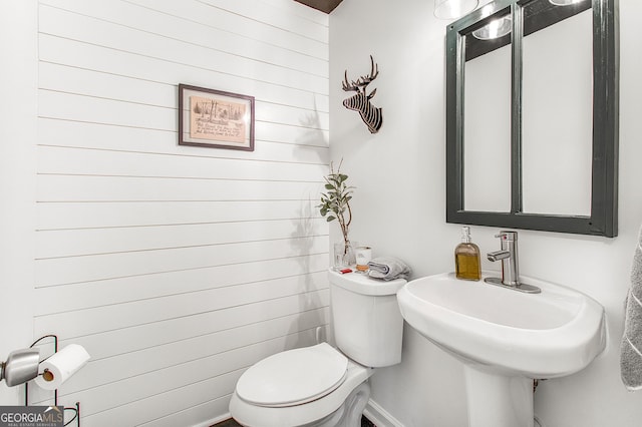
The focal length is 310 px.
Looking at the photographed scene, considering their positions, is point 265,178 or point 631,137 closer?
point 631,137

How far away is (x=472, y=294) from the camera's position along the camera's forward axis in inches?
42.8

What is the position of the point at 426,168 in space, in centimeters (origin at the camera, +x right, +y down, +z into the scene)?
(48, -20, 139)

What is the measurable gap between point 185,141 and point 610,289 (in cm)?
174

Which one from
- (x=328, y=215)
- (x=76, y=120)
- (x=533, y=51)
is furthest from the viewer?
(x=328, y=215)

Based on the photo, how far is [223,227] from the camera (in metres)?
1.66

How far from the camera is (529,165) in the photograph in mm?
1058

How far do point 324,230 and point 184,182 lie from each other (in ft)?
2.98

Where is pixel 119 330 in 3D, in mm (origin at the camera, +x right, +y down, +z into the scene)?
(-918, 533, 1394)

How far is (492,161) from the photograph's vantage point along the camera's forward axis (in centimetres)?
118

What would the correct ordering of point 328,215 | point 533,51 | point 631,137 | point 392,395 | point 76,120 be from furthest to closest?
point 328,215, point 392,395, point 76,120, point 533,51, point 631,137

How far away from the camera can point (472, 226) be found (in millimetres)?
1213

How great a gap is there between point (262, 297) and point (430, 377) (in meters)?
0.97

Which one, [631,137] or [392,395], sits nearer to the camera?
[631,137]

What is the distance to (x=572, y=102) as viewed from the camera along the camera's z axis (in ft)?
3.10

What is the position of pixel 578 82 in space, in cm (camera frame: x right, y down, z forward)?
(79, -40, 93)

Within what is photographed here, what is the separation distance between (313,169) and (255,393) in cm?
129

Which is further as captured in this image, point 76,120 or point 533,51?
point 76,120

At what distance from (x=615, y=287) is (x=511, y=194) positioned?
393 mm

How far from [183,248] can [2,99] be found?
85cm

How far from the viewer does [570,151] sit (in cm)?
96

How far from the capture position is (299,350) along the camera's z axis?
1493mm

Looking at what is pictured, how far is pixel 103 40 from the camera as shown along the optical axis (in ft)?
4.41
